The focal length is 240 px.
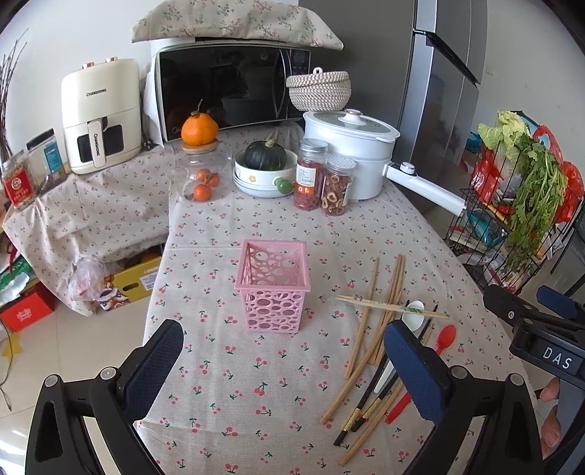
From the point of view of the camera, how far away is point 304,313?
0.330 m

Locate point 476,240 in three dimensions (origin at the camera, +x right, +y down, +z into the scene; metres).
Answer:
(0.501, -0.003, 0.511)

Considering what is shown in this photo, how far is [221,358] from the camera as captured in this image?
0.265 meters

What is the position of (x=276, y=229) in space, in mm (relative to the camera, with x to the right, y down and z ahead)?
(-31, -17, 472)

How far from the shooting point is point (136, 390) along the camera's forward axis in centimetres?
5.6

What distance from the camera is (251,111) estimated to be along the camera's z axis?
2.056ft

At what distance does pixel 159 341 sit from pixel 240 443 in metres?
0.206

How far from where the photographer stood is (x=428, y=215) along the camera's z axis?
115.7 cm

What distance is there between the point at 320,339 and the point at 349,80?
0.612 m

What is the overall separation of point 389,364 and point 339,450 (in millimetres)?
130

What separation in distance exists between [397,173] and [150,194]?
0.647 meters

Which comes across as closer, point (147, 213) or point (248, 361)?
point (248, 361)

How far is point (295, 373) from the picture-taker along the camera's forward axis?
0.259 metres

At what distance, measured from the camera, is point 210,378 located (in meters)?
0.241

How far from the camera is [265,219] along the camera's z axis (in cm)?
49.3

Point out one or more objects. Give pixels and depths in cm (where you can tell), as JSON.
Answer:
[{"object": "bench", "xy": [253, 438], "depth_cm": 18.8}, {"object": "pink basket", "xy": [271, 286]}]

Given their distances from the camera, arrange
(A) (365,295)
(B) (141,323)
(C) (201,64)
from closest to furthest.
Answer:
(A) (365,295)
(C) (201,64)
(B) (141,323)

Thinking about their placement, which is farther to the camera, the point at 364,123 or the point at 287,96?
the point at 287,96
